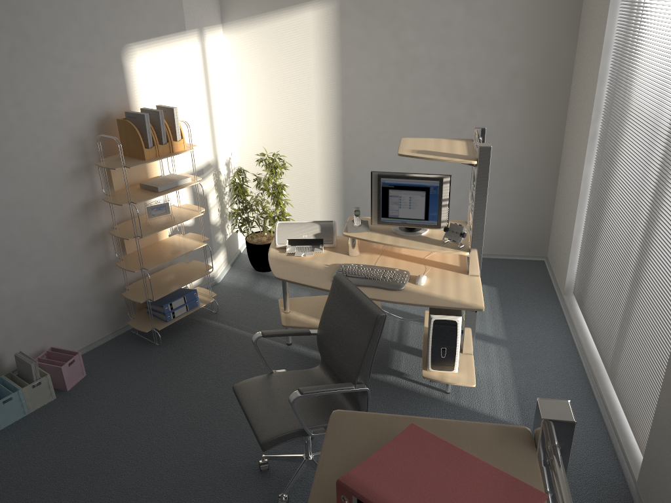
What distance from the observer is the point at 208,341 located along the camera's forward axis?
14.4 ft

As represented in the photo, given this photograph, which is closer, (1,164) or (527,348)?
(1,164)

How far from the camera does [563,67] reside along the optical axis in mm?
4808

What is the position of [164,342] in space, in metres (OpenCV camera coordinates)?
(-1.30, 0.69, 4.40)

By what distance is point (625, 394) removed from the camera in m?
3.40

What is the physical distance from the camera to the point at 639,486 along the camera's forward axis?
297 cm

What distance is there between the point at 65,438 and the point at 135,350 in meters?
0.93

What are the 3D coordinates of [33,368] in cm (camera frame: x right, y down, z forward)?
(-190, 74, 366)

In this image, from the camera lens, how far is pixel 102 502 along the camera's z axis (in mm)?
3038

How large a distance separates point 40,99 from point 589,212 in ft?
12.7

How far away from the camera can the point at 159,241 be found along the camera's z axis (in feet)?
15.0

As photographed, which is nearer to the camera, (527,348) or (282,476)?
(282,476)

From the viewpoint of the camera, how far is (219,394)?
382cm

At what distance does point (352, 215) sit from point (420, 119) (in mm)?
1122

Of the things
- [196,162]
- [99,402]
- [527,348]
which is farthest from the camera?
[196,162]

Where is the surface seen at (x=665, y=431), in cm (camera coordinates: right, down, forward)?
(152, 83, 268)

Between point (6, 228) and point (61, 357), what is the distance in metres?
0.95

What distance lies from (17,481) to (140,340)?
1401 millimetres

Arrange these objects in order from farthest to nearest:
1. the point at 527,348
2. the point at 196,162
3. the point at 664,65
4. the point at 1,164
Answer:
the point at 196,162 > the point at 527,348 > the point at 1,164 > the point at 664,65

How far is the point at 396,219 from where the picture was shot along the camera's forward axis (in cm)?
388

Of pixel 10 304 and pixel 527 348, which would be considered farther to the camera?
pixel 527 348

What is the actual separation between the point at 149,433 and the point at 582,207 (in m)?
3.48

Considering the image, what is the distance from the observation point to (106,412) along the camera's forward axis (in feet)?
12.1
